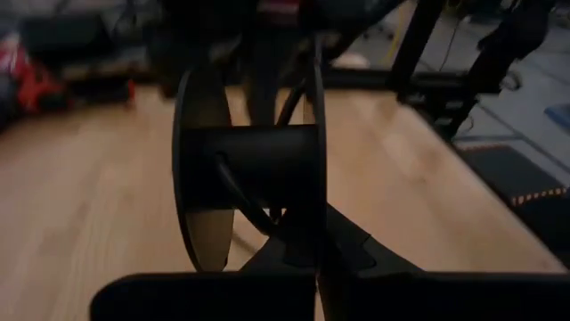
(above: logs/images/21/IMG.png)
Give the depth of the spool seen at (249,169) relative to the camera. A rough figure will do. The camera depth at the spool seen at (249,169) is 0.11 m.
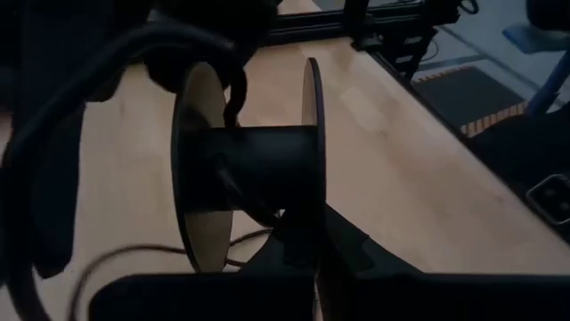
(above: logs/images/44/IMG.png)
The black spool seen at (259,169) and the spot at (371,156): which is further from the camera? Of the black spool seen at (259,169) and the spot at (371,156), the more distant from the viewpoint is the spot at (371,156).
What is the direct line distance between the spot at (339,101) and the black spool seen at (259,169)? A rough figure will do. Between the spot at (339,101) and the black spool seen at (259,169), the distance is 0.35 m.
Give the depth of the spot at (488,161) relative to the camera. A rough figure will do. Seen from the camera, the spot at (488,161) lies at a depth of 0.37 m.
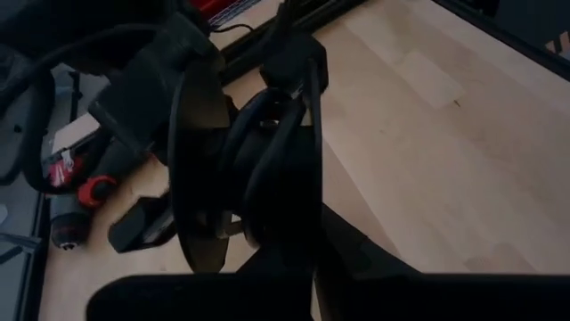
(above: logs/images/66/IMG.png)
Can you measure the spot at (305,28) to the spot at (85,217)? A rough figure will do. Measured in 3D, the distance from the spot at (305,28) to the spot at (85,217) is 0.46 m.
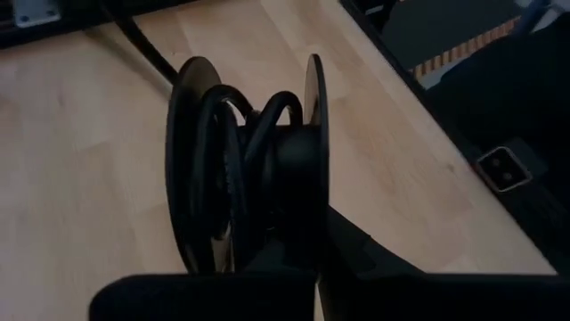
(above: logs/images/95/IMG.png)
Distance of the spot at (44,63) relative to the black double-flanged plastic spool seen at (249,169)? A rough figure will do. In the real scene, the black double-flanged plastic spool seen at (249,169) and the spot at (44,63) are separated by 0.43 m, point to point.
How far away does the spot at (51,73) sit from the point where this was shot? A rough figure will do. The camera depth at the spot at (51,73) is 0.37 m.
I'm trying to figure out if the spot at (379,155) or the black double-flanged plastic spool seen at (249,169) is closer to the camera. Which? The nearer to the camera, of the spot at (379,155) and the black double-flanged plastic spool seen at (249,169), is the black double-flanged plastic spool seen at (249,169).
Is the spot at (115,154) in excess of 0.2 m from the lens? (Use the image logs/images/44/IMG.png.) yes
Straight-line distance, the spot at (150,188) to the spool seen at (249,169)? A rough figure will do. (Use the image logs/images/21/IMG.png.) The segment joining the spot at (150,188) and the spool seen at (249,169) has a length of 0.26 m.
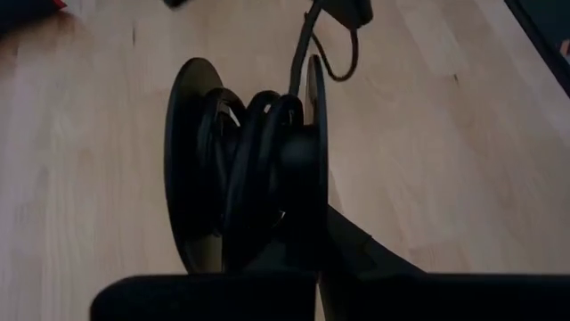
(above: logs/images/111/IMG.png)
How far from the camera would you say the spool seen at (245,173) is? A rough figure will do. The camera depth at the spool seen at (245,173) is 0.10 m.
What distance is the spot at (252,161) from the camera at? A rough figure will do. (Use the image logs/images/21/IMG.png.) The range from the camera to the spot at (252,161) is 0.11 m.
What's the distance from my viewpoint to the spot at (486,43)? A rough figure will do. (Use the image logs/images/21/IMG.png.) The spot at (486,43) has a depth from the camera of 0.64 m.
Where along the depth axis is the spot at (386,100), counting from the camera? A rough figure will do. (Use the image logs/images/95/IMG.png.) From where the picture was taken, the spot at (386,100) is about 0.38 m away.
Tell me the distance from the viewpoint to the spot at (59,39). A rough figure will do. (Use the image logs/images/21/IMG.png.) The camera is separated from the spot at (59,39) by 0.13 m.
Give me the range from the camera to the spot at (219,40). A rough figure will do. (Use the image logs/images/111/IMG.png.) The distance between the lens and the spot at (219,40) is 0.32 m.
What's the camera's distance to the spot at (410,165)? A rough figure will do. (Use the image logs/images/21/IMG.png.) Seen from the camera, the spot at (410,165) lies at a depth of 0.42 m.
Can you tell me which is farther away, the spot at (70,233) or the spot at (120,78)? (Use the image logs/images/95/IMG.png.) As for the spot at (70,233) and the spot at (120,78), the farther away is the spot at (120,78).
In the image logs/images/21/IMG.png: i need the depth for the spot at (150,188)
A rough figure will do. Looking through the camera, the spot at (150,188) is about 0.32 m away.
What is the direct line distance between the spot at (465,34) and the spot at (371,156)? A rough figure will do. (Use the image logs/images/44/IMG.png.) distance from the spot at (465,34) to the spot at (371,156) is roughly 2.64 m
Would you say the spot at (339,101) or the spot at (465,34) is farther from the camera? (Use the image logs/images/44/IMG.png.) For the spot at (339,101) versus the spot at (465,34), the deeper object is the spot at (465,34).
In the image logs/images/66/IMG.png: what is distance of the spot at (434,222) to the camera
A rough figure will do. The spot at (434,222) sits 0.28 m from the camera.
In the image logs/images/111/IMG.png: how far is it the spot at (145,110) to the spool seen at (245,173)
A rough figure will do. Straight-line distance, the spot at (145,110) to the spool seen at (245,173): 0.24 m.
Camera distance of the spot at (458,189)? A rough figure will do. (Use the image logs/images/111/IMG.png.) From the lens, the spot at (458,189) is about 0.26 m away.
